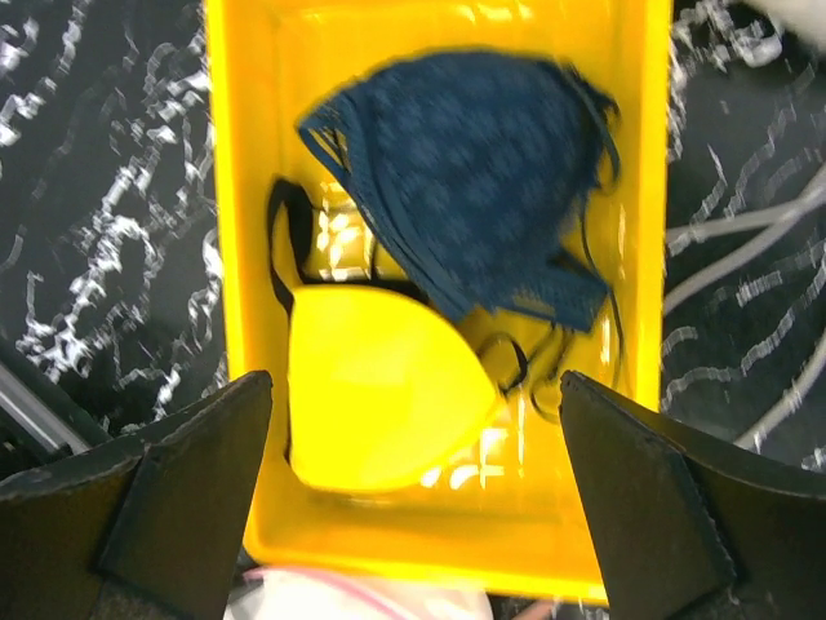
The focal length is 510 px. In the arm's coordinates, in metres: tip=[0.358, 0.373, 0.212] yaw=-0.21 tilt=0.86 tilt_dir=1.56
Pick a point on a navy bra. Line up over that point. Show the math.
Navy bra: pixel (471, 181)
Spot straight below the gripper: (470, 341)
Gap right in the image ≈ 0.005 m
Gap up in the image ≈ 0.081 m
Image right, in the arm's axes = (cos(yaw), sin(yaw)) = (cos(-0.21), sin(-0.21)) = (0.978, -0.208)
Image up, in the arm's axes = (-sin(yaw), cos(yaw)) = (0.208, 0.978)
Move = gap right · image right + gap up · image up = 0.005 · (0.978, -0.208) + 0.081 · (0.208, 0.978) = (0.022, 0.078) m
Target = tip + move = (0.358, 0.373) + (0.022, 0.078) = (0.380, 0.451) m
Distance to move = √(0.022² + 0.078²) = 0.081 m
Lined up before moving (within 0.02 m)? 0.081 ≥ 0.02, so no
